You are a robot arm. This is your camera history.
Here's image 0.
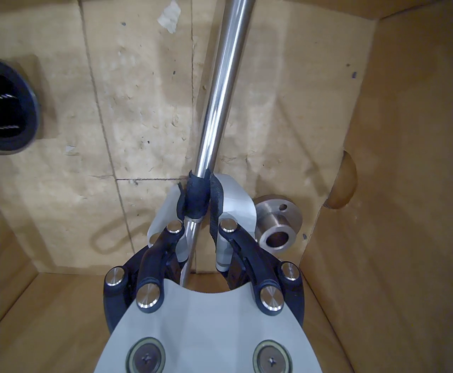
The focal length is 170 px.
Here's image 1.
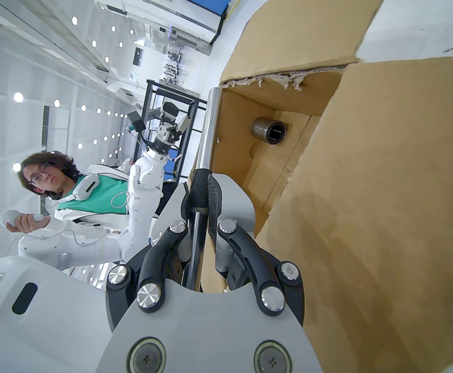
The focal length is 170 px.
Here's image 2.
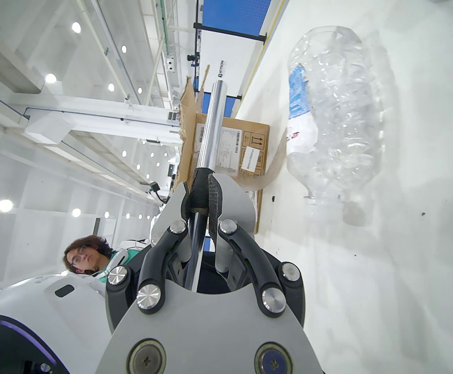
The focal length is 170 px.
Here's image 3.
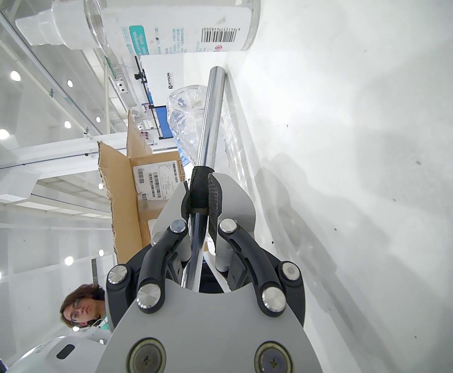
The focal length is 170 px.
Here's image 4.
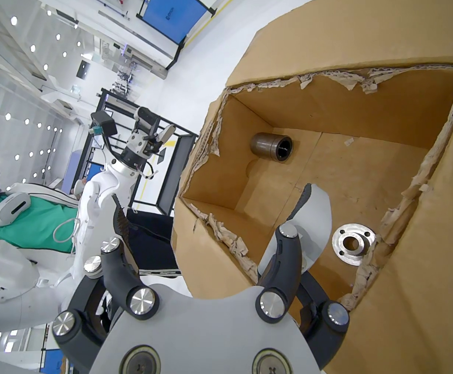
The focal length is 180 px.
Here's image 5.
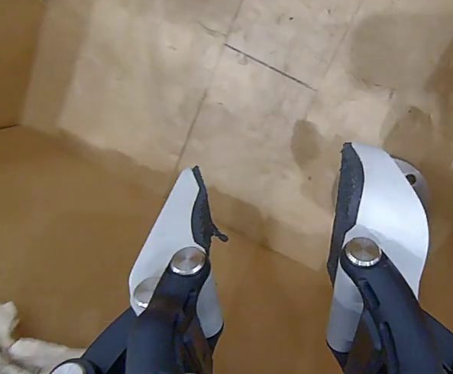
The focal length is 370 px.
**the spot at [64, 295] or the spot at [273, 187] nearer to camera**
The spot at [64, 295].

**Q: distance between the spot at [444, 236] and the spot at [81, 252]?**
210 mm.

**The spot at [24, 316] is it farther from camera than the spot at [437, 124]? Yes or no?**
No.

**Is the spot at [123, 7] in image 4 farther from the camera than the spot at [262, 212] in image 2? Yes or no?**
Yes.

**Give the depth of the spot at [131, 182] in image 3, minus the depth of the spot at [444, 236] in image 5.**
148 mm.

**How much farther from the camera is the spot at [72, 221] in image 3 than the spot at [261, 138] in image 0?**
4362 mm.

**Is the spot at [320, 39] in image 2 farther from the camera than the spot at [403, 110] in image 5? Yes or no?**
No.

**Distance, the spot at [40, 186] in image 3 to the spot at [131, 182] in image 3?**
5521 mm.

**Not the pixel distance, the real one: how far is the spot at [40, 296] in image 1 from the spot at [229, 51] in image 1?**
3657 mm.

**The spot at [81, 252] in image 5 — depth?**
205 mm.

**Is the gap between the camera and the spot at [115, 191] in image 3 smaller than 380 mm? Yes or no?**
Yes.

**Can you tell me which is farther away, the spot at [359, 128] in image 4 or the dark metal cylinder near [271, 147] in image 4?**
The dark metal cylinder near [271, 147] in image 4.

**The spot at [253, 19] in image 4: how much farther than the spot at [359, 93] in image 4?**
1704 mm.

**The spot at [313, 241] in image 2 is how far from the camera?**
194 mm.

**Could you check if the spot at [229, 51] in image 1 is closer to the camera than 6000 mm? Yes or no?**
Yes.

